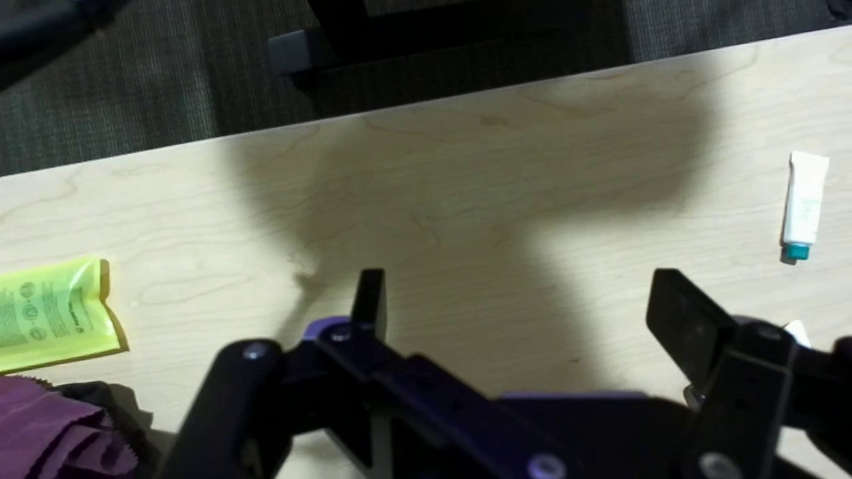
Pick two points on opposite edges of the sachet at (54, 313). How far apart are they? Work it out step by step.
Real size ~ 6.4 cm
Edge pixels: (45, 265), (64, 362)
Size in the image = sqrt((64 - 45)**2 + (362 - 265)**2) = 99 px
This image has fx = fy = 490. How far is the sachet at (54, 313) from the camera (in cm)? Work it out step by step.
Depth = focal length * real size / size in the image = 490 * 6.4 / 99 = 31.7 cm
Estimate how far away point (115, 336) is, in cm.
31.4
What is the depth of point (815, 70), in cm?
31.9
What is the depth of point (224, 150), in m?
0.315
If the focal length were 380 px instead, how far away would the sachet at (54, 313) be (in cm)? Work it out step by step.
Depth = focal length * real size / size in the image = 380 * 6.4 / 99 = 24.6 cm
